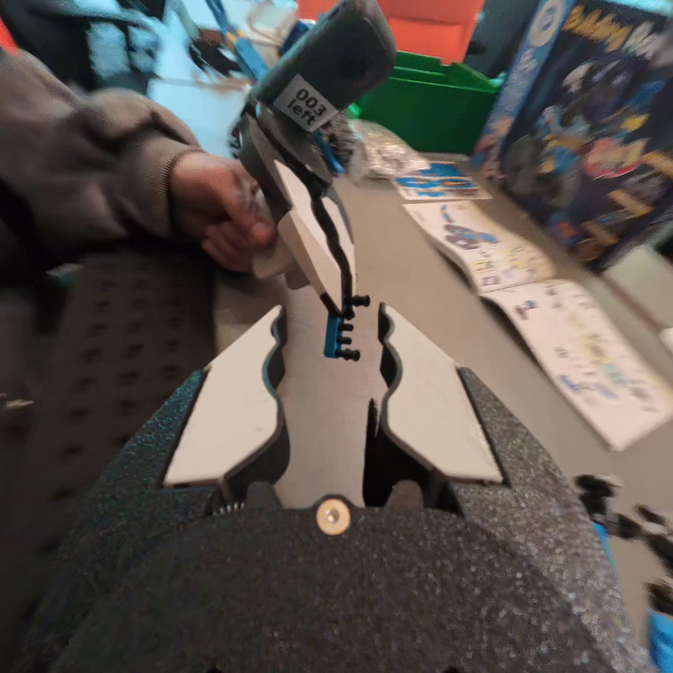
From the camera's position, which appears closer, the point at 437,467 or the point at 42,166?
the point at 437,467

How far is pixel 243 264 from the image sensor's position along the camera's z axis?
0.806 ft

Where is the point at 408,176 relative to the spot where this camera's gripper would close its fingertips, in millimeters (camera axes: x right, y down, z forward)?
(122, -254, 323)

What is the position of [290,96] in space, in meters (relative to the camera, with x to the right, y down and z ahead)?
(-0.032, -0.167, 0.196)

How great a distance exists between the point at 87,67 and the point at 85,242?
96.5 centimetres

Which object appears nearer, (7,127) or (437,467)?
(437,467)

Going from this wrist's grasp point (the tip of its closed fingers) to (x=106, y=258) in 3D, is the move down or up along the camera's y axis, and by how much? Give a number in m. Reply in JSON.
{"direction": "up", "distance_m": 0.050}

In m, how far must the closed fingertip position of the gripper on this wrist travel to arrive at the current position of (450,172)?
0.508

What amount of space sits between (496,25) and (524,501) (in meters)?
1.453

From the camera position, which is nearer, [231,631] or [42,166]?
[231,631]

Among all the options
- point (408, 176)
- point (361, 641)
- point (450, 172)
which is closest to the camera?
point (361, 641)

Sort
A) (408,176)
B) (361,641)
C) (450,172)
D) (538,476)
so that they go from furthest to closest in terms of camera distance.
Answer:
(450,172), (408,176), (538,476), (361,641)

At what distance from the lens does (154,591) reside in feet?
0.140

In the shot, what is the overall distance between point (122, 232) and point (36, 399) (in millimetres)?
148

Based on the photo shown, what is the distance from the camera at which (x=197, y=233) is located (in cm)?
24.9

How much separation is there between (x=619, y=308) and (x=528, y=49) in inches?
15.64

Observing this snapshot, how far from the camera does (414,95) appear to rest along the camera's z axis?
46.0 cm

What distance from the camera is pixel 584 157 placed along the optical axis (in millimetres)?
376

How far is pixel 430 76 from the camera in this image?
62.0cm

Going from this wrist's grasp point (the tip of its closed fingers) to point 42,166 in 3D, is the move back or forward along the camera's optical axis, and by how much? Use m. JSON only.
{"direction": "forward", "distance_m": 0.063}

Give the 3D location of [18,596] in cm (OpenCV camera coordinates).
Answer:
(-13.5, 11.0, 11.9)

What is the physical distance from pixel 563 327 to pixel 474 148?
0.467 m

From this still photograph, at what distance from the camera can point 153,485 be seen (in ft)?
0.198

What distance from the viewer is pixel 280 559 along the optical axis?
1.81 inches

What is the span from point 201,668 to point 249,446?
3.6 cm

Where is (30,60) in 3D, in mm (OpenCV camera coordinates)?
(-238, -215, 220)

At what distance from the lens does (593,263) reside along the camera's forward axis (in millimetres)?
394
